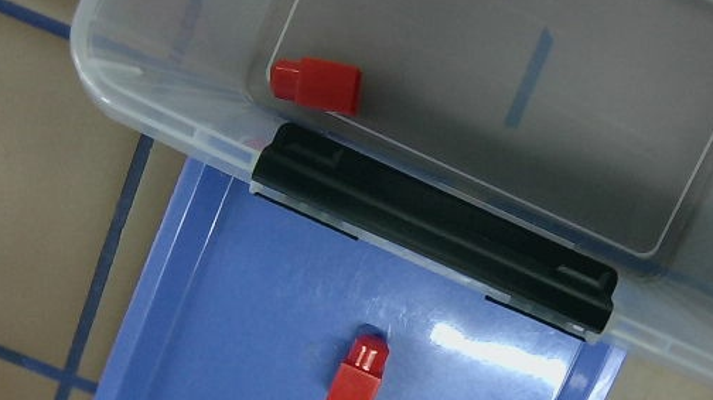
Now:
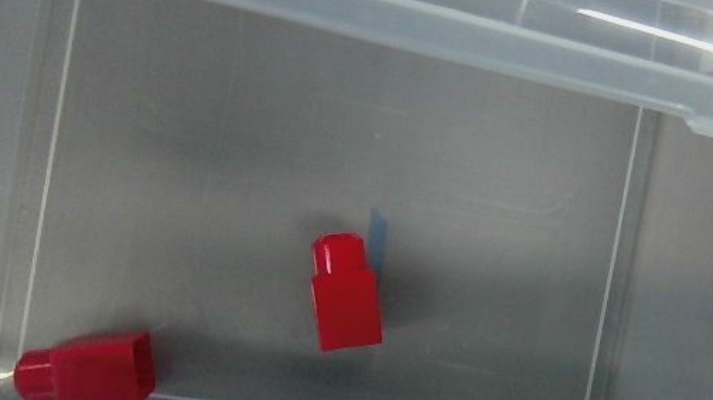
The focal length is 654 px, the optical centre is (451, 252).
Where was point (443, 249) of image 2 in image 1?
[589, 72]
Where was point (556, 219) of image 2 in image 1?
[685, 73]
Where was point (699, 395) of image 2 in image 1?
out of view
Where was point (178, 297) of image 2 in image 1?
[388, 54]
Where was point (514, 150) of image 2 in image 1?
[667, 8]
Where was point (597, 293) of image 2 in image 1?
[701, 142]
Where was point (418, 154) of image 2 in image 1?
out of view
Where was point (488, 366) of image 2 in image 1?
[598, 174]
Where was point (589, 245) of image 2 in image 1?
[705, 101]
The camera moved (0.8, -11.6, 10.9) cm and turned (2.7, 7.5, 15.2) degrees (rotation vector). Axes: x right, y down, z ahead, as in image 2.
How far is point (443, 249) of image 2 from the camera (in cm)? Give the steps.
In image 1: (589, 72)
Lens distortion: small
Without the rotation = (589, 72) rotated by (-2.7, -7.5, -15.2) degrees = (455, 89)
Parallax in y = 89 - 249 = -160 px
Pixels from centre = 89 - 252 = -163 px
Depth = (focal length * move down - pixels from centre * move ahead) / parallax = (654 * (-11.6) - (-163) * 10.9) / (-160) = (-7586.4 - (-1776.7)) / (-160) = -5809.7 / (-160) = 36.3 cm
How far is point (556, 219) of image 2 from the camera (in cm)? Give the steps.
In image 1: (685, 73)
Lens distortion: small
Without the rotation = (685, 73) rotated by (-2.7, -7.5, -15.2) degrees = (543, 69)
Parallax in y = 69 - 219 = -150 px
Pixels from centre = 69 - 252 = -183 px
Depth = (focal length * move down - pixels from centre * move ahead) / parallax = (654 * (-11.6) - (-183) * 10.9) / (-150) = (-7586.4 - (-1994.7)) / (-150) = -5591.7 / (-150) = 37.3 cm
